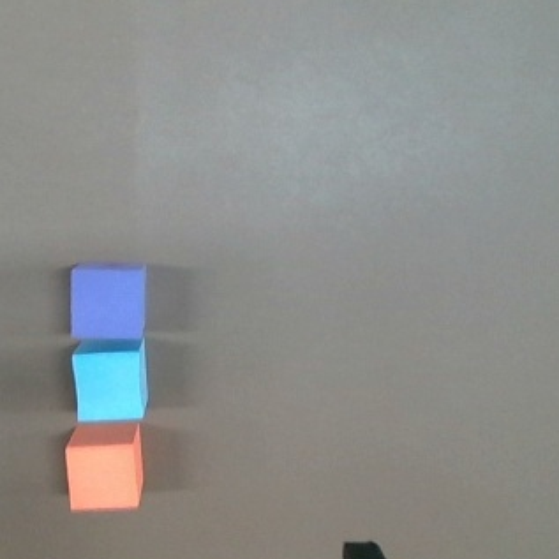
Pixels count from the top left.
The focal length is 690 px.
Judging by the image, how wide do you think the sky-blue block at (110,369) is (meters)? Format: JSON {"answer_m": 0.063}
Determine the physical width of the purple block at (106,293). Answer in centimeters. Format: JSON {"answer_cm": 6.5}
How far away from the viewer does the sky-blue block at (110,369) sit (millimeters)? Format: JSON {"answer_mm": 602}
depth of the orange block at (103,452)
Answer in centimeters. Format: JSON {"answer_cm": 62.2}
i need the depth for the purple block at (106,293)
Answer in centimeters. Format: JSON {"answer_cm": 59.1}
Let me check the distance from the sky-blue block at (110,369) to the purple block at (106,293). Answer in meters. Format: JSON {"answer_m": 0.068}
